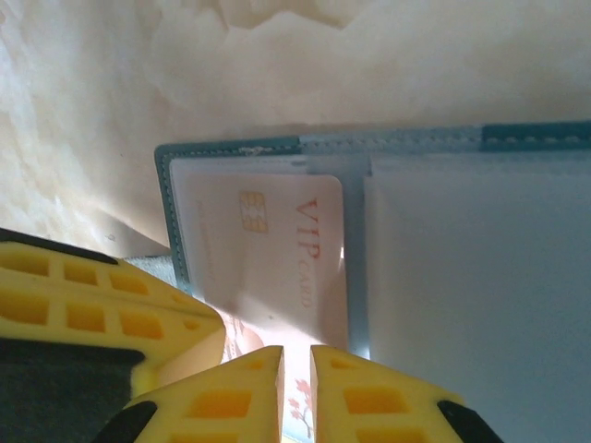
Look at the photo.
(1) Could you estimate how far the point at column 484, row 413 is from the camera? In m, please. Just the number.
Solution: 0.084
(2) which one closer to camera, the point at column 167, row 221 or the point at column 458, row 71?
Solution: point at column 458, row 71
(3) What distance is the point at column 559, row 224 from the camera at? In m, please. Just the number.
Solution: 0.067
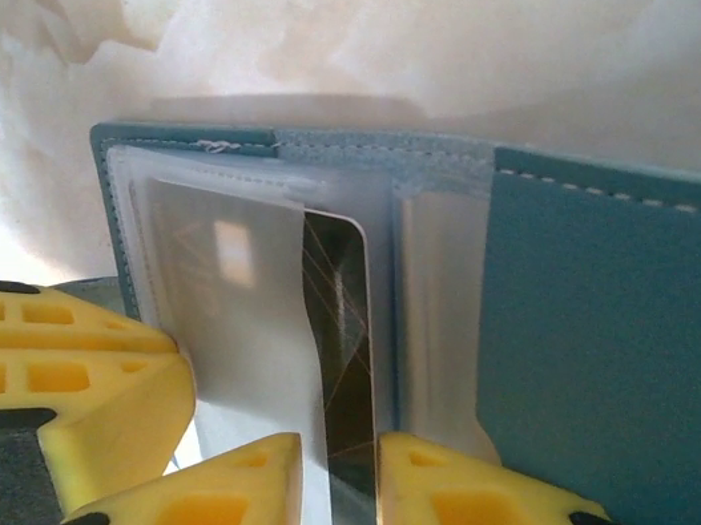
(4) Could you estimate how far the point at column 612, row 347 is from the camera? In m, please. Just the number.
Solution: 0.061
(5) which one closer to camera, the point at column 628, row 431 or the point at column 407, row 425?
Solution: point at column 628, row 431
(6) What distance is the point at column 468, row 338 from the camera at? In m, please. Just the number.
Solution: 0.080
